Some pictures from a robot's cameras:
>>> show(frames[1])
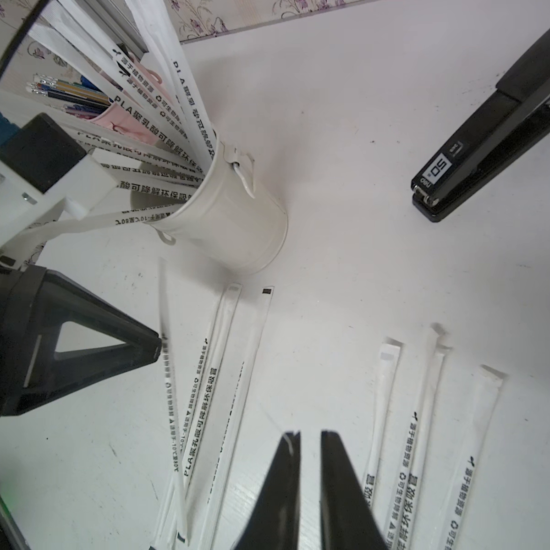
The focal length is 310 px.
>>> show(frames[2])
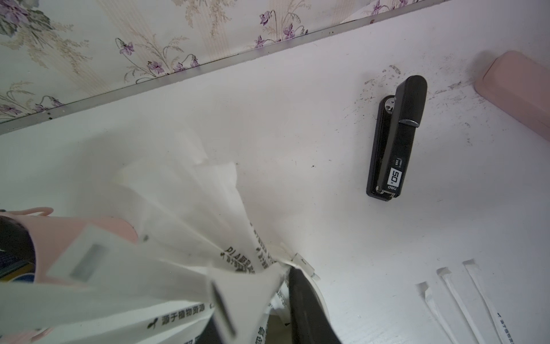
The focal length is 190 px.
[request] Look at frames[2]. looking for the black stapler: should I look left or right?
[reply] right
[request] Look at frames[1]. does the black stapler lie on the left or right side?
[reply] right
